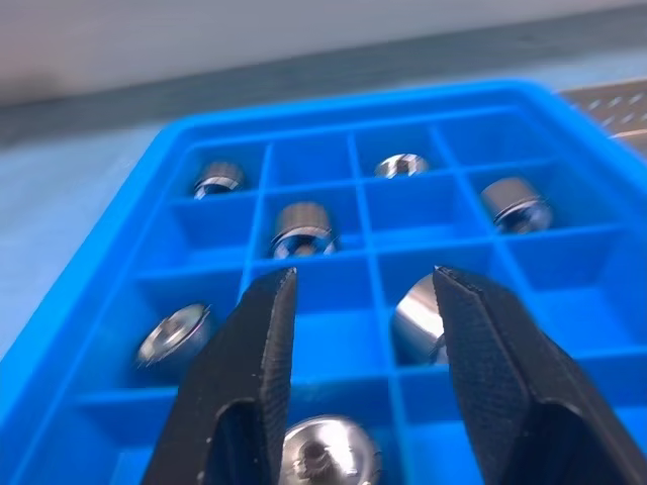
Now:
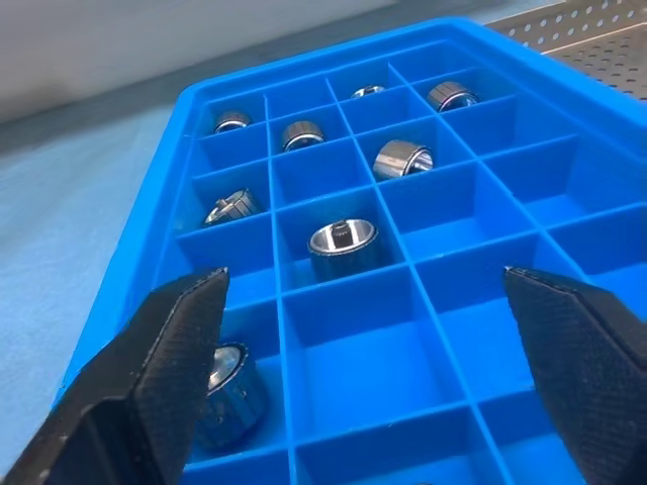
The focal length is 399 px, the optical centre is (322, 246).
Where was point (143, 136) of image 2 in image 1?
[125, 158]
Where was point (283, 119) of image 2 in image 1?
[283, 194]
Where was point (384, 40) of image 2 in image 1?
[432, 100]
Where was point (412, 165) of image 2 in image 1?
hidden
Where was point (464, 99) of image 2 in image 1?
[534, 210]
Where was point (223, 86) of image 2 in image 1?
[217, 128]
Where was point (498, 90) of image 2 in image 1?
[589, 209]
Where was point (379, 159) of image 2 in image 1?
[407, 304]
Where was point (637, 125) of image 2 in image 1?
out of view
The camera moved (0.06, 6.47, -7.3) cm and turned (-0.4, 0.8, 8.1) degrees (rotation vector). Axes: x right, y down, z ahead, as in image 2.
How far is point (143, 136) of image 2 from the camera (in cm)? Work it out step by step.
In image 1: (125, 158)
Lens distortion: small
Without the rotation = (125, 158) rotated by (0.4, -0.8, -8.1) degrees = (107, 184)
Shift in y = 184 - 136 = 48 px
Pixels from centre = 184 - 246 = -62 px
Depth = (focal length * move down - pixels from centre * move ahead) / shift = (399 * 6.47 - (-62) * (-7.3)) / 48 = (2581.53 - 452.6) / 48 = 2128.93 / 48 = 44.4 cm
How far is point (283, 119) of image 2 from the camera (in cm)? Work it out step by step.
In image 1: (283, 194)
Lens distortion: small
Without the rotation = (283, 194) rotated by (0.4, -0.8, -8.1) degrees = (270, 198)
Shift in y = 198 - 119 = 79 px
Pixels from centre = 198 - 246 = -48 px
Depth = (focal length * move down - pixels from centre * move ahead) / shift = (399 * 6.47 - (-48) * (-7.3)) / 79 = (2581.53 - 350.4) / 79 = 2231.13 / 79 = 28.2 cm
